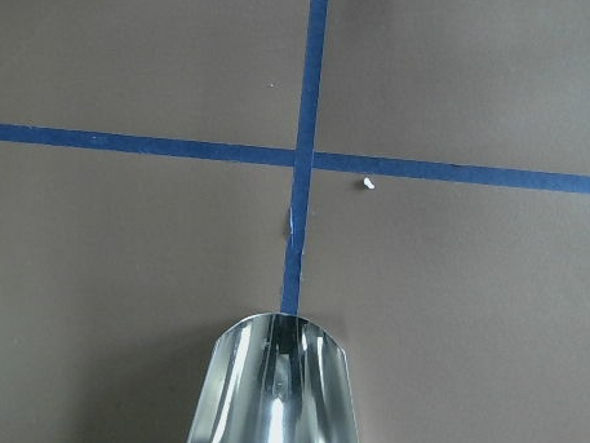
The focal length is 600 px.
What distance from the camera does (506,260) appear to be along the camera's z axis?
0.348 meters

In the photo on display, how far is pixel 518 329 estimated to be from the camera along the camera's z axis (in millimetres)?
348

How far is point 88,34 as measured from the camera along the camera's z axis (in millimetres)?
348

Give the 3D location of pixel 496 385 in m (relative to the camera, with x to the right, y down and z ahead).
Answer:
(0.115, 0.093, 0.347)

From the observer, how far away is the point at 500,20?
34.8 centimetres

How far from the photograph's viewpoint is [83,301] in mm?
348

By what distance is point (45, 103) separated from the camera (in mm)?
348

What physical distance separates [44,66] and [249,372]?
0.215m

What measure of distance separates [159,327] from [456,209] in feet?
0.606

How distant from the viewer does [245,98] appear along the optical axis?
0.348 metres

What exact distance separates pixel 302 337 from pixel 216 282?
59 millimetres

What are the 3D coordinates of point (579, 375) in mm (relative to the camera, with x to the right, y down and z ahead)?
(161, 87, 348)

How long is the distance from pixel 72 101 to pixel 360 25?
0.176 metres

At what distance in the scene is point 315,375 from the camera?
13.15 inches

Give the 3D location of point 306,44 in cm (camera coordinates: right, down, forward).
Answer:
(0.7, -10.4, 34.8)

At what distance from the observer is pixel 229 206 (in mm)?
348

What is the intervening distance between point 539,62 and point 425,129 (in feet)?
0.254

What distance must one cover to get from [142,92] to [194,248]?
0.097m
